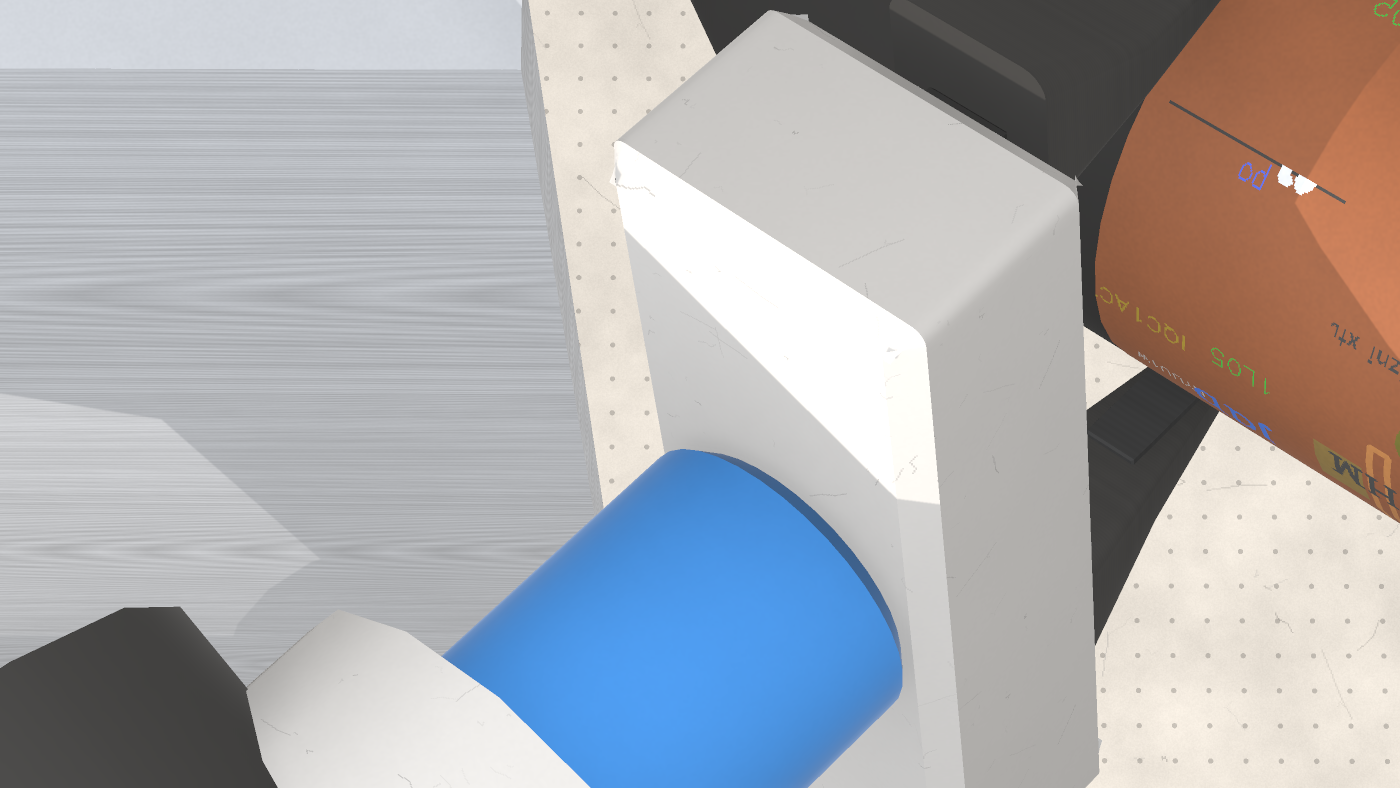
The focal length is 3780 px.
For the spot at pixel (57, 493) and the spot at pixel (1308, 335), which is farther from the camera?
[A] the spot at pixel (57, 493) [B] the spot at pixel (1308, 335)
[A]
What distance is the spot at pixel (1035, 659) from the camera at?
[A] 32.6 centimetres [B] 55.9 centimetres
[B]
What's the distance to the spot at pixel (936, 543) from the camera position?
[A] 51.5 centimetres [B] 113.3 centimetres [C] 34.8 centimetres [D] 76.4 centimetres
[A]
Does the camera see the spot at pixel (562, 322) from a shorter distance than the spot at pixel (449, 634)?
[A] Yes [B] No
[A]
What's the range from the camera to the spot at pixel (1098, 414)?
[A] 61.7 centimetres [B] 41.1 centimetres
[A]
